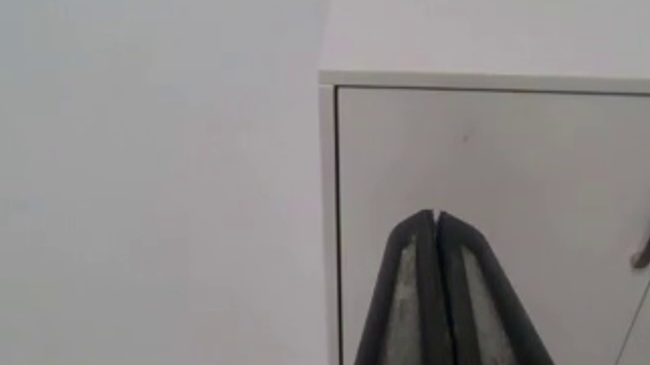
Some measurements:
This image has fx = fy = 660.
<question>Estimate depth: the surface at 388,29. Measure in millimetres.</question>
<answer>413 mm.</answer>
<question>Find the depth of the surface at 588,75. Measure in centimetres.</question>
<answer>36.6 cm.</answer>
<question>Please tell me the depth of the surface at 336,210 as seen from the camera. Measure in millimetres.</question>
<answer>422 mm.</answer>
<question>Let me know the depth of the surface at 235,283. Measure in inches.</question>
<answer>32.4 in.</answer>
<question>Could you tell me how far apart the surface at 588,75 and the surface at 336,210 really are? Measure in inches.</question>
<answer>6.6 in.</answer>
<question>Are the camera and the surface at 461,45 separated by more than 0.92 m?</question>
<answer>No.</answer>
